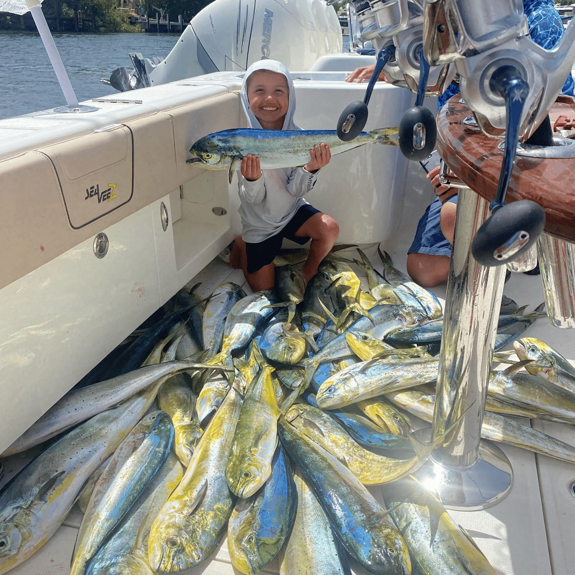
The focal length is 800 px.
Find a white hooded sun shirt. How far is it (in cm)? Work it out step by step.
Position in the image: (275, 182)
Edges: (265, 239), (273, 60)
Size in pixels = √((273 - 265)² + (239 - 60)²) = 179 px
Actual size ≈ 60.8 cm
Distance from the camera = focal length × actual size / size in pixels = 800 × 60.8 / 179 = 271.7 cm
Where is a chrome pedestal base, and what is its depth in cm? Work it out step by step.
Position in the image: (468, 478)
Edges: (413, 474), (512, 482)
Size in pixels = √((512 - 413)² + (482 - 474)²) = 99 px
Actual size ≈ 22.4 cm
Distance from the camera = focal length × actual size / size in pixels = 800 × 22.4 / 99 = 181.0 cm
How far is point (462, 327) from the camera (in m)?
1.673
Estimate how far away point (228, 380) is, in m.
2.100
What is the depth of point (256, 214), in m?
2.739
